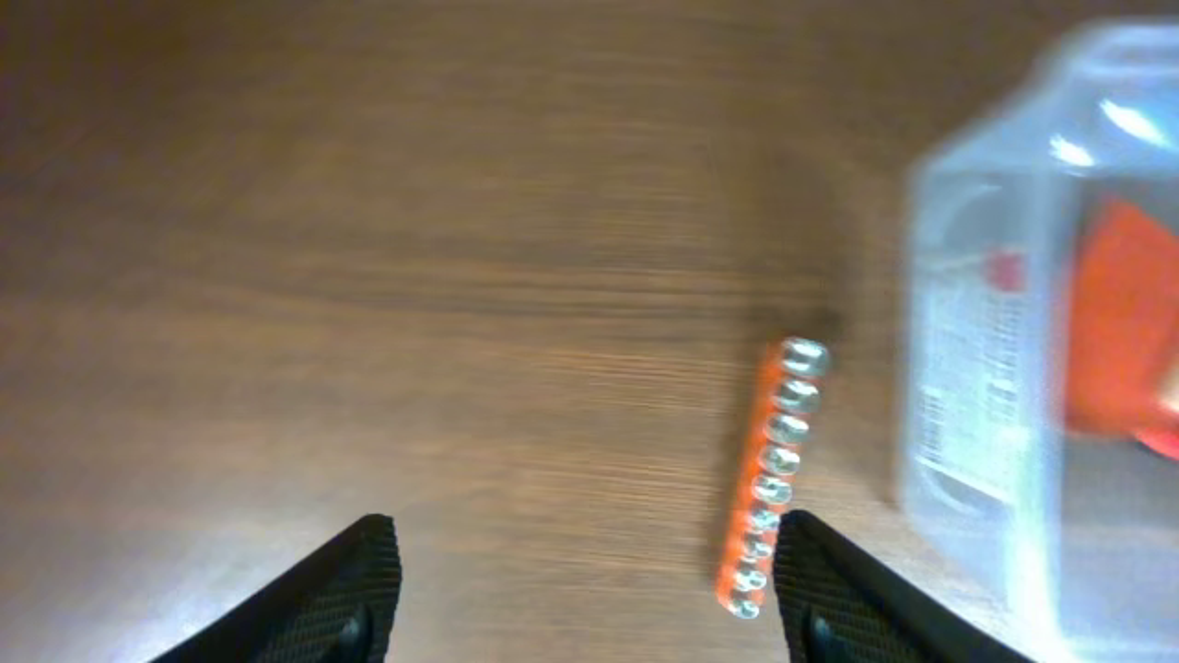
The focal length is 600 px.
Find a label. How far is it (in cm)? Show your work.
Location: (971, 286)
Edge pixels: (968, 484), (971, 258)
Span in the image = √((971 - 968)² + (484 - 258)²) = 226 px
Real span ≈ 9.3 cm
Distance = focal length × real span / span in the image = 600 × 9.3 / 226 = 24.7 cm
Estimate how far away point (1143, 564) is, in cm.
26.3
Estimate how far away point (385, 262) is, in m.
0.269
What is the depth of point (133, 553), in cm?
27.1
